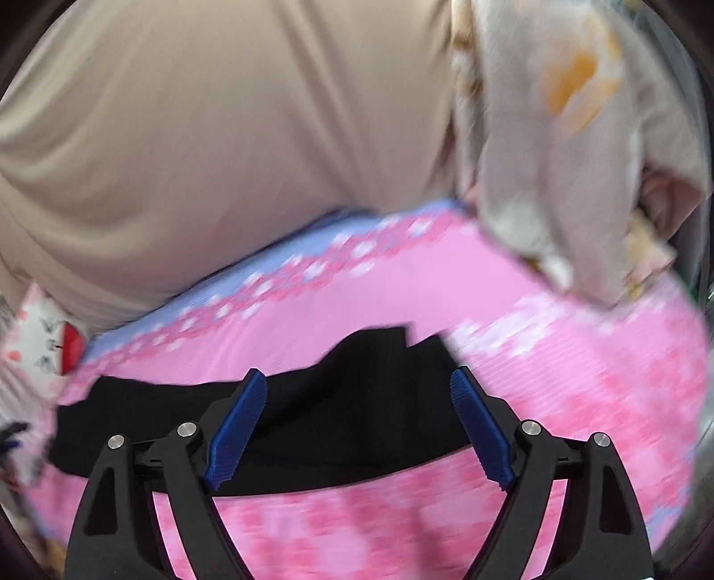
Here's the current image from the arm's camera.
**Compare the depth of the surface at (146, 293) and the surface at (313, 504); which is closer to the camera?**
the surface at (313, 504)

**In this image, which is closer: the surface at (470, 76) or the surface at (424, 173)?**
the surface at (470, 76)

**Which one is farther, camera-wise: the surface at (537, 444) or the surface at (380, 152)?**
the surface at (380, 152)

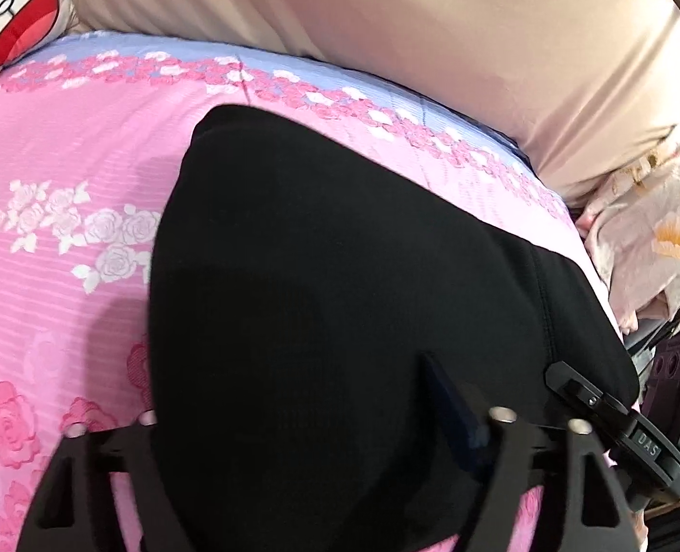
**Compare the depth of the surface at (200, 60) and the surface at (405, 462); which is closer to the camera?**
the surface at (405, 462)

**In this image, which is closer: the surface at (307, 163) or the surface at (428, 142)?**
the surface at (307, 163)

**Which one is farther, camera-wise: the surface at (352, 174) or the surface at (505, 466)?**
the surface at (352, 174)

